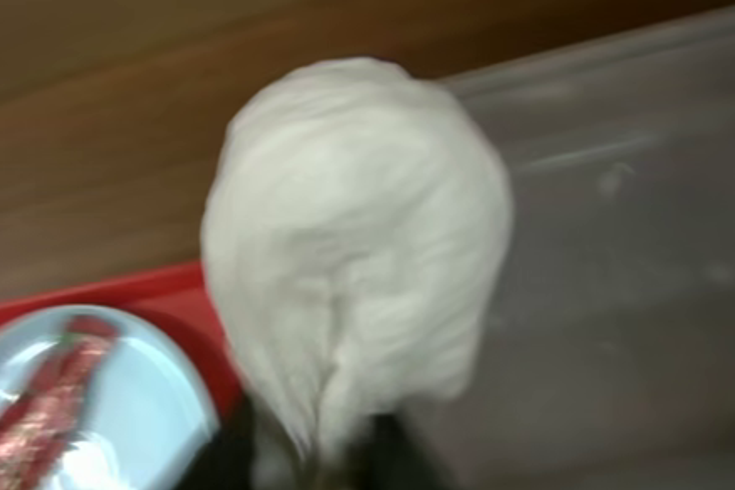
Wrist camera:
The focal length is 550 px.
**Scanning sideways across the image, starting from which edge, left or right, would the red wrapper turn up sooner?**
Left.

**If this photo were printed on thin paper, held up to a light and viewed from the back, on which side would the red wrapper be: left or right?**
Right.

